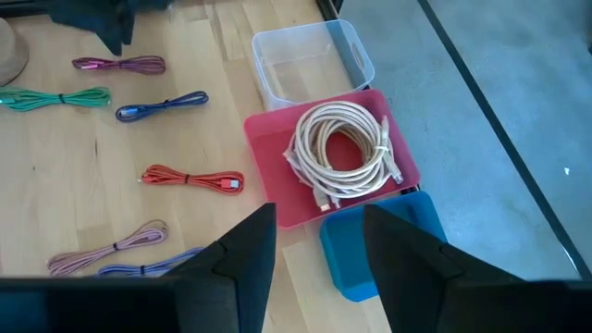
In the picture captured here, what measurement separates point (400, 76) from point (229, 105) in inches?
57.05

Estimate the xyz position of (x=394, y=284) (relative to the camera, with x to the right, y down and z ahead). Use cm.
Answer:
(2.7, 3.3, 8.2)

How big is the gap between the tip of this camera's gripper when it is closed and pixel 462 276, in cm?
5.5

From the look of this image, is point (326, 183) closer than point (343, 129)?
Yes

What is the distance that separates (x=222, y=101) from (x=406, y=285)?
1.715ft

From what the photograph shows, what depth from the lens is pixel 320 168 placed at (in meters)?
0.43

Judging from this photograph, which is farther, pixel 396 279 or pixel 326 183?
pixel 326 183

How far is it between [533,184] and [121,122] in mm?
1975

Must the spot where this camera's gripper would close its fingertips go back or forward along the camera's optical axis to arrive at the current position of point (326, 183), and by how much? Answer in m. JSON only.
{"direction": "forward", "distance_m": 0.330}

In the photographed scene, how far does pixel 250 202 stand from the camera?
1.639 feet

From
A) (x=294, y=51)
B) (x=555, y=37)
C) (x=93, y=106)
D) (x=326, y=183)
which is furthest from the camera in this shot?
(x=555, y=37)

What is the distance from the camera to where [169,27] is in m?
0.58

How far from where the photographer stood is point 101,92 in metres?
0.51

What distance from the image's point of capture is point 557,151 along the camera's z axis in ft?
5.73

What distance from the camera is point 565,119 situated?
6.048 feet

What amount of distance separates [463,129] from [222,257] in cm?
189.5

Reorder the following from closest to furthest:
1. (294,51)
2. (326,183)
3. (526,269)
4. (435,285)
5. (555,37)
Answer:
(435,285)
(326,183)
(294,51)
(526,269)
(555,37)

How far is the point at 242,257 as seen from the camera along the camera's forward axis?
0.219 ft

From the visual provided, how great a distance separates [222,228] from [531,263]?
168.1cm

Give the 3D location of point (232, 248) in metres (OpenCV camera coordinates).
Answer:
(-0.015, 0.020, 0.070)

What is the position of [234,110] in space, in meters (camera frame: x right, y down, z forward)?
(-0.110, -0.099, 0.549)

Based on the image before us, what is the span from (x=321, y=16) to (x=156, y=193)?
0.50 meters

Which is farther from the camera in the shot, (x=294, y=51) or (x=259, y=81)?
(x=294, y=51)

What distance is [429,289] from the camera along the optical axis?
65 mm

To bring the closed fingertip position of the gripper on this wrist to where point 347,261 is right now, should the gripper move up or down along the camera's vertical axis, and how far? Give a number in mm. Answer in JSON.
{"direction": "down", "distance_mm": 139}

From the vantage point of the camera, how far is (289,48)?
1.924ft

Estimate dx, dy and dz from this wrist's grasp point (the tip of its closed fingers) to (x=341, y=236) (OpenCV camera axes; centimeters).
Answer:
(6.8, 10.1, 39.3)
